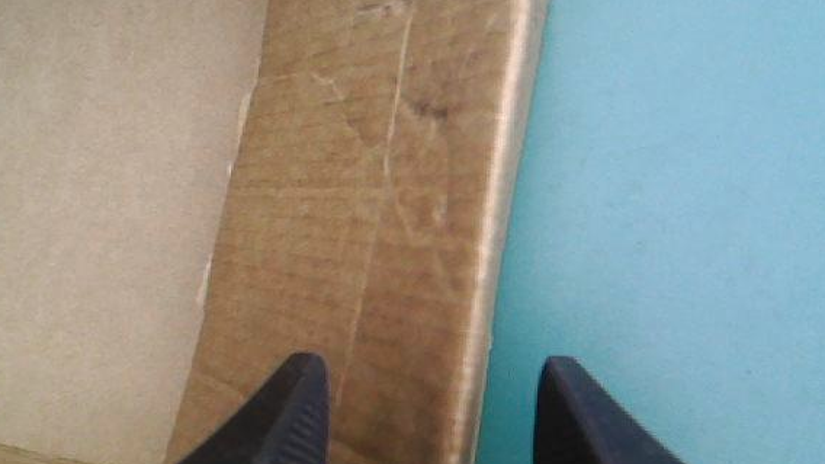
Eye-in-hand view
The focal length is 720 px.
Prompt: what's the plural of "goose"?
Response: geese

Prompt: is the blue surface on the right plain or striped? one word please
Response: plain

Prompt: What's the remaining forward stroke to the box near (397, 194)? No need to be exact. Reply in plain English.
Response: 3 cm in the pointing direction.

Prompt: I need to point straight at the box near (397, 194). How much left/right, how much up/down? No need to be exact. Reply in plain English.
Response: I'd say 1 cm to the left and 3 cm up.

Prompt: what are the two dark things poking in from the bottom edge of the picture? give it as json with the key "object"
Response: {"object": "gripper fingers"}

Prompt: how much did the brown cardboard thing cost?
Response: can't tell from the photo

